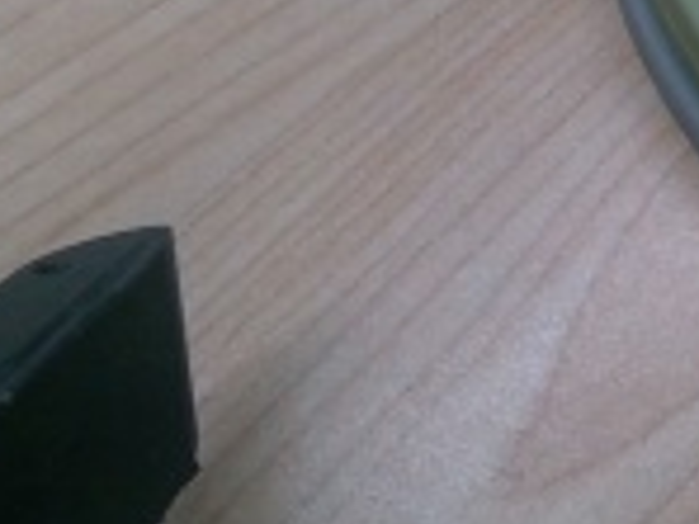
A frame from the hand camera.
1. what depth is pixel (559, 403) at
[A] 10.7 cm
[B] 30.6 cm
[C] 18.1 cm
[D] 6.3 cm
A
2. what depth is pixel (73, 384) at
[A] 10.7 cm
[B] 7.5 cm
B
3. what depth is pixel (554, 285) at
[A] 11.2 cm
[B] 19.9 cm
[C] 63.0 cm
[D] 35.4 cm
A
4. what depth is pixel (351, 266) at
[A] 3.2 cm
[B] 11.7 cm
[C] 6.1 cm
B
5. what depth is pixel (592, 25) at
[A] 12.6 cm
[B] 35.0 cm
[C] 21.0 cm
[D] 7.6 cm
A
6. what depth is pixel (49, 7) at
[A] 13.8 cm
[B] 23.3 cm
A
